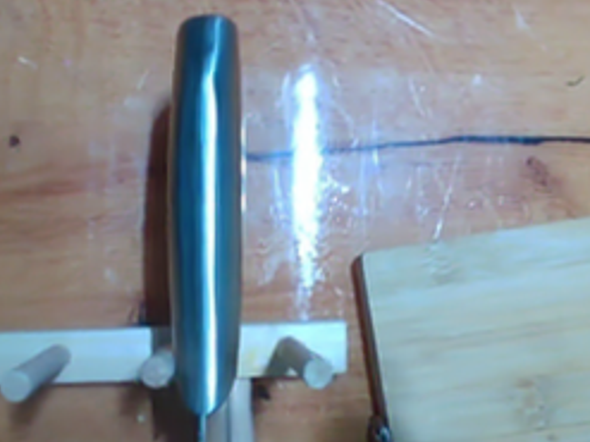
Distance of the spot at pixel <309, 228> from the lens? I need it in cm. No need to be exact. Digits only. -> 42
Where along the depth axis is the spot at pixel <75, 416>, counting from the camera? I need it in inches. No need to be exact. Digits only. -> 16
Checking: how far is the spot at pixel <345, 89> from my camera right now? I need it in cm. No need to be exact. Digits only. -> 42
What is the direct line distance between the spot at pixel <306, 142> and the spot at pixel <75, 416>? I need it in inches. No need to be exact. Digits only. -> 5
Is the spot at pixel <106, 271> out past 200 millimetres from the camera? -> Yes.
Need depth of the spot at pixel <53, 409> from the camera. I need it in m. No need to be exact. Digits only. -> 0.40
